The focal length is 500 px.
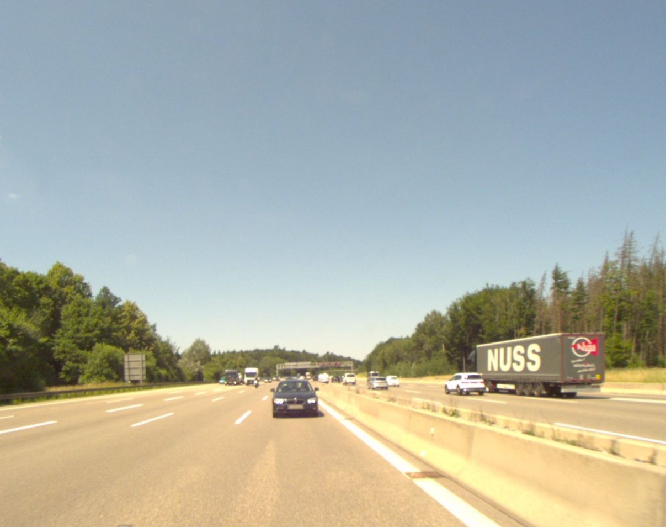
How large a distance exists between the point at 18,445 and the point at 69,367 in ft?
219

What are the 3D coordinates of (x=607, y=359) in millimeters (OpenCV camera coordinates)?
(14934, 5527, 28855)

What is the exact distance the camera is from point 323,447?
10.9 meters

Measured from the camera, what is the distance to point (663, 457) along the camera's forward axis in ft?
32.9

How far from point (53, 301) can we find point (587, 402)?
75208 mm

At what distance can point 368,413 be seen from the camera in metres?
14.9

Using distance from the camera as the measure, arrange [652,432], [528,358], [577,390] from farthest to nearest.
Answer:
1. [528,358]
2. [577,390]
3. [652,432]

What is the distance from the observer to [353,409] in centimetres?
1829

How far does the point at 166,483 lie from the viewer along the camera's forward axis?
7.24 m

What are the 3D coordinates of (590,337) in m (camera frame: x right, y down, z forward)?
(14.00, 4.37, 29.10)

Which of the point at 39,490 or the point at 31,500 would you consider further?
the point at 39,490

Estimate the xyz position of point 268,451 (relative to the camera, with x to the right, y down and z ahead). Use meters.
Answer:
(-1.46, 4.16, 10.49)

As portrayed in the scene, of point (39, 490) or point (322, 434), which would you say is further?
point (322, 434)

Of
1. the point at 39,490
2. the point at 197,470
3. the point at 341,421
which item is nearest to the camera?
the point at 39,490

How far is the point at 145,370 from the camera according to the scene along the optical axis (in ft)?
223

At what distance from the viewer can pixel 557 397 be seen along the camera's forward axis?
1227 inches

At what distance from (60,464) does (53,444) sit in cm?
354

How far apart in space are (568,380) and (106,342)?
66789 mm

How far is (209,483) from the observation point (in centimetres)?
725

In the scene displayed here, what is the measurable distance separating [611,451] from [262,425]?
32.4 ft

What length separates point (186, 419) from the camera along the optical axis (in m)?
18.8

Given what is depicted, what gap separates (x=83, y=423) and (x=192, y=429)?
223 inches

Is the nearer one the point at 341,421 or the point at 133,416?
the point at 341,421
